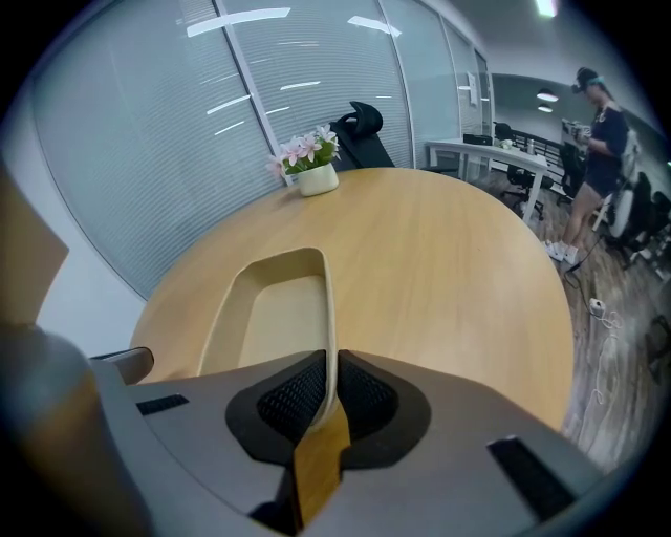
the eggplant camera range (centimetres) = not in the image
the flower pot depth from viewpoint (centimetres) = 41.6
